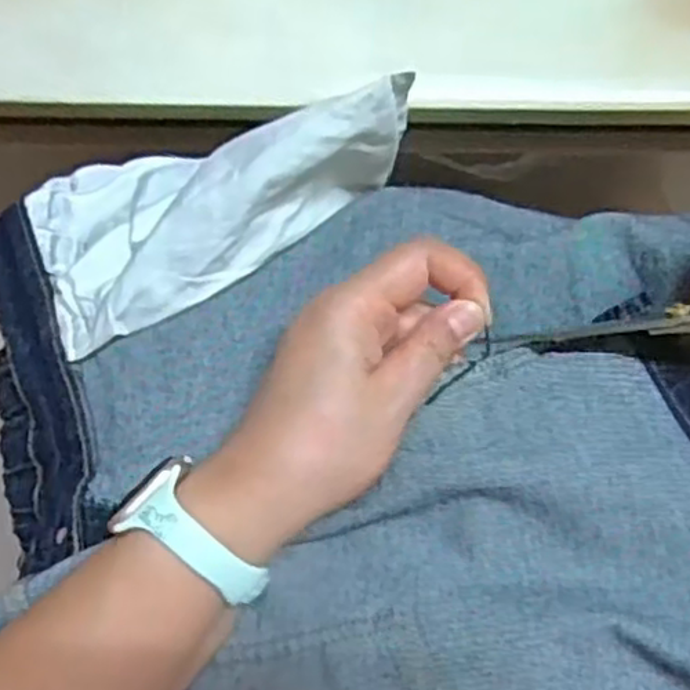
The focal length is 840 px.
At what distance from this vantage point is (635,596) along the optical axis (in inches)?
12.34

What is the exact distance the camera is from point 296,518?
1.061 ft

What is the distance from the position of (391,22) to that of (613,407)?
10.52 inches

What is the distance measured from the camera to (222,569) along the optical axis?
0.32 metres

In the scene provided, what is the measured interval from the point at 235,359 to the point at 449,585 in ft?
0.45

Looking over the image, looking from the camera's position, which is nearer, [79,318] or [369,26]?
[79,318]

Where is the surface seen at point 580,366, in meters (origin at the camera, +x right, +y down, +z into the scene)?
(0.096, 0.010, 0.341)

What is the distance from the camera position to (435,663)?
307 mm

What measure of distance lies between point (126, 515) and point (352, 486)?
87 millimetres

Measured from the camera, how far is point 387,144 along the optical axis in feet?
1.27

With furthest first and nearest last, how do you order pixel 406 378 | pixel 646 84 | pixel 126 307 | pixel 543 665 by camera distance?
pixel 646 84, pixel 126 307, pixel 406 378, pixel 543 665

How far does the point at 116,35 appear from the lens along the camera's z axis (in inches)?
20.08

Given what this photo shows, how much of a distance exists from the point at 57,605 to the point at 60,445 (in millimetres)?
92

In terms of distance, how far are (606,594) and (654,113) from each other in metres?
0.30

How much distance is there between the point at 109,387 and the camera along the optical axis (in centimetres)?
38.1

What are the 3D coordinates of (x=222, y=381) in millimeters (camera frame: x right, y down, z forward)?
(-53, 18, 378)

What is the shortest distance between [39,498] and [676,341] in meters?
0.29

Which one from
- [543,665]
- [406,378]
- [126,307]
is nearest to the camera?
[543,665]

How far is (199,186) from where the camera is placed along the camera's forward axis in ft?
1.21

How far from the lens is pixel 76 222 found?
431 mm

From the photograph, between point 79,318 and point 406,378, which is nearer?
point 406,378

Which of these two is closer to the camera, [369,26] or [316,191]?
[316,191]

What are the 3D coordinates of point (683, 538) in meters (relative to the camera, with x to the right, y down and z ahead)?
(0.134, 0.076, 0.316)
